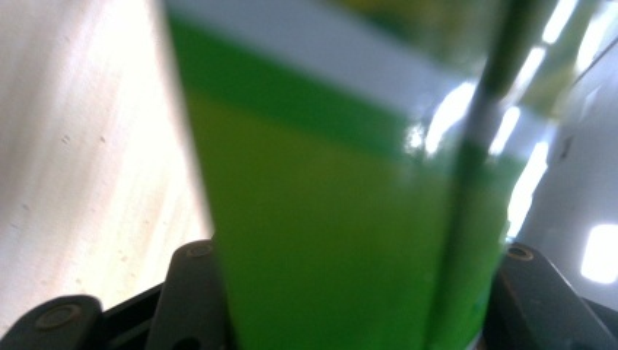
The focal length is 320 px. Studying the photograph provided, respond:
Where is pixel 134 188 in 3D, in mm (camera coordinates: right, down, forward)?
(-110, 9, 200)

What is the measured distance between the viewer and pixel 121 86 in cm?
17.3

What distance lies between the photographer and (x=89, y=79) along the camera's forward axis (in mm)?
158

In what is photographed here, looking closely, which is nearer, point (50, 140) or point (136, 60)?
point (50, 140)

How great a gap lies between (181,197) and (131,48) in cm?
10.9

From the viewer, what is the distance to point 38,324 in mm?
54

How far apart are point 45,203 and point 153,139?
2.61 inches

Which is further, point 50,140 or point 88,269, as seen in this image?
point 88,269

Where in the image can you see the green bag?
[328, 219]

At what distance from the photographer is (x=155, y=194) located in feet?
0.707

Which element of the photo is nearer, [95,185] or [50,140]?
[50,140]

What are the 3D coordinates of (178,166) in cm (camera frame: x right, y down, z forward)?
(-9.3, -0.6, 22.6)

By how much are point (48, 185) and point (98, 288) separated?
3.09 inches

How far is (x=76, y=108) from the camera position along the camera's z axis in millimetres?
156

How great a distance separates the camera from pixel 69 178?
0.163m

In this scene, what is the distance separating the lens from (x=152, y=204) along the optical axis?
0.216 metres

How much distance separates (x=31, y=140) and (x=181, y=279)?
132 mm

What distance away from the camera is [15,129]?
138 mm
